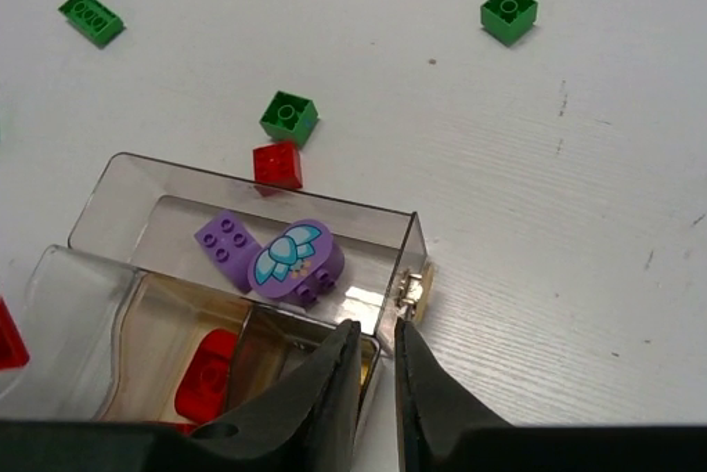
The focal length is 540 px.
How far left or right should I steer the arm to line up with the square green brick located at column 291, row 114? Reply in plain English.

Estimate: 8.2cm to the left.

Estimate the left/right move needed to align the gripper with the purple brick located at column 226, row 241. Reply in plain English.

Should be 11.9cm to the left.

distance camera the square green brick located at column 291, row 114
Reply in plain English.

Roughly 42.7cm from the viewpoint.

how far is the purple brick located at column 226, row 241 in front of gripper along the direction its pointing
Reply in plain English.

Around 17.9cm forward.

